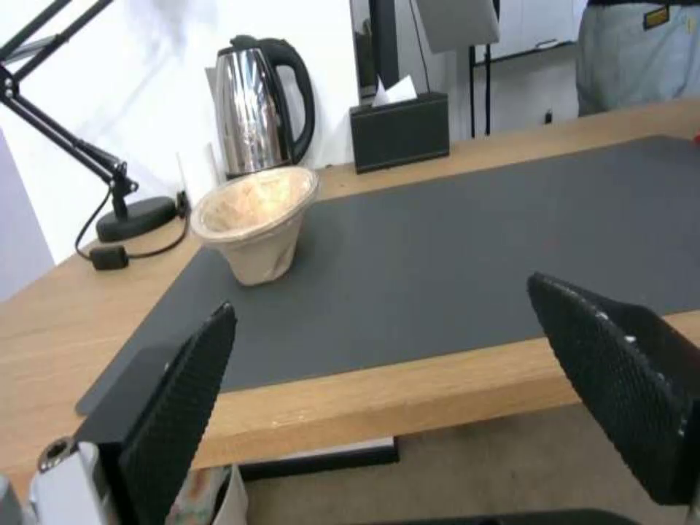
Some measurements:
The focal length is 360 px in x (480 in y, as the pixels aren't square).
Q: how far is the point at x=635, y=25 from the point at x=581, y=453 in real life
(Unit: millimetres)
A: 928 millimetres
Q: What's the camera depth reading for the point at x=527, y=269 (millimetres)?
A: 323 millimetres
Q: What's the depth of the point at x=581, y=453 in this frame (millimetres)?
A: 1110 millimetres
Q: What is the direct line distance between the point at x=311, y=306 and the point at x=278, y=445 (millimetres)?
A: 124 millimetres
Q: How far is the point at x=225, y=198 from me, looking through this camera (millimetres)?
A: 465 millimetres
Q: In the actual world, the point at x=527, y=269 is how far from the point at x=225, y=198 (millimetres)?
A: 359 millimetres
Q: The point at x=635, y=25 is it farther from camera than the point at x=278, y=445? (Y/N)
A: Y
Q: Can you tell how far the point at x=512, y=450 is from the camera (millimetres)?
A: 1152 millimetres
